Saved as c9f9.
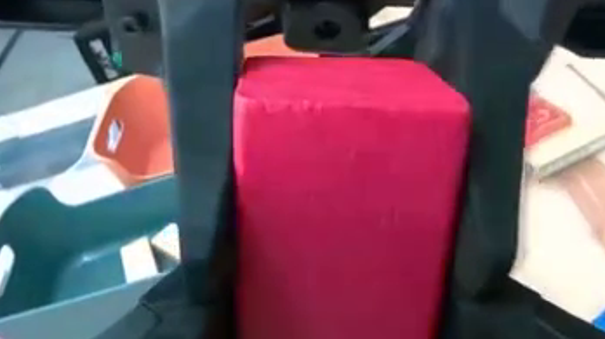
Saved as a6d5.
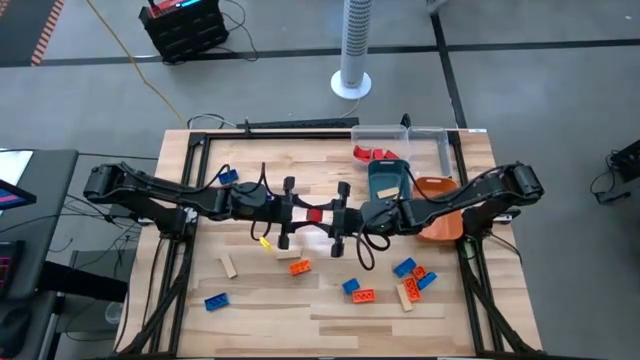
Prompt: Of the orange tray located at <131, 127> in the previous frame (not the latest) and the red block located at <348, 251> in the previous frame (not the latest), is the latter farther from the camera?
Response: no

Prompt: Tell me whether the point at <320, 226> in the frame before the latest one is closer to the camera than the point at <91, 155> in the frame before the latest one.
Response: yes

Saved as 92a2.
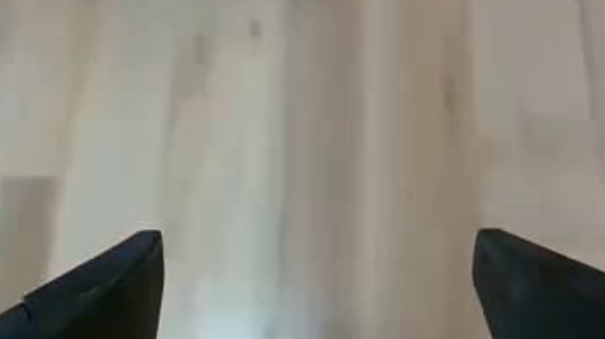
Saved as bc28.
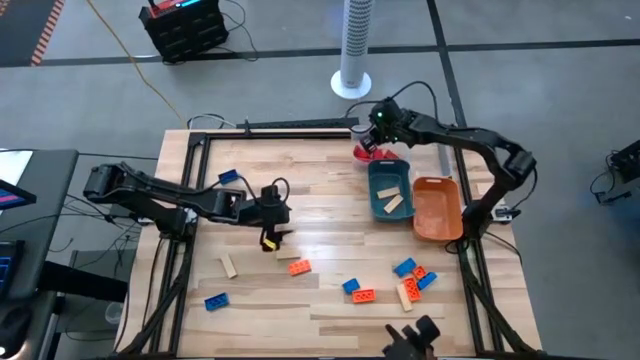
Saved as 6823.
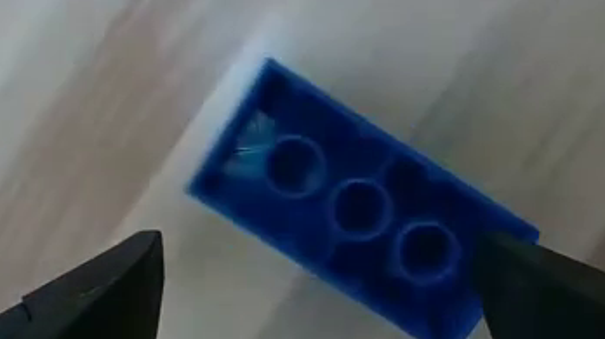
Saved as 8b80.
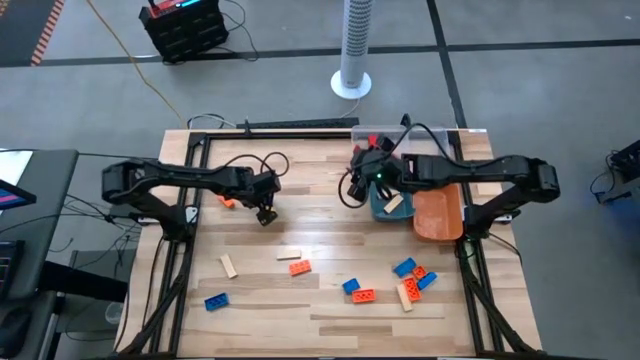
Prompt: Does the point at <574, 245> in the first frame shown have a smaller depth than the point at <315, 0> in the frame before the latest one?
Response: no

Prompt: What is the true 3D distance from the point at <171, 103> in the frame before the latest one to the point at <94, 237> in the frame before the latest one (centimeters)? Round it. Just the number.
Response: 4

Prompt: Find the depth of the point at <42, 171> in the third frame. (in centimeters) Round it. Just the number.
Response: 25

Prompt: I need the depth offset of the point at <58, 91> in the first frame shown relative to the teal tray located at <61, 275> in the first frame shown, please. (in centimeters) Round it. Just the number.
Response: 249

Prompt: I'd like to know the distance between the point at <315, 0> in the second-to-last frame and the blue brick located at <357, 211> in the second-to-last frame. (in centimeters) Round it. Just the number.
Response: 5

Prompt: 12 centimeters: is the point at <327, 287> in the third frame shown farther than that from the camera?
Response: yes

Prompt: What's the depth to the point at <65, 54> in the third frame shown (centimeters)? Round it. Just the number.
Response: 27

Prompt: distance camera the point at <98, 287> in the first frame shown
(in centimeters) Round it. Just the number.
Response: 45

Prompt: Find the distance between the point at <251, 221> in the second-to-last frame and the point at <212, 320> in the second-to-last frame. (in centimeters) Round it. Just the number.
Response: 4

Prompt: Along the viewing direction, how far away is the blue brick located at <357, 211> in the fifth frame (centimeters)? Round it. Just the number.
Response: 12

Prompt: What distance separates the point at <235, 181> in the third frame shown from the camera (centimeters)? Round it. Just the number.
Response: 24

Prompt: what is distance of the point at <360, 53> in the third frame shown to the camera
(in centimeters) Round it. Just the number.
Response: 25

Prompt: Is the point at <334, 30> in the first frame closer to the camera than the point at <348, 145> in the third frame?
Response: yes

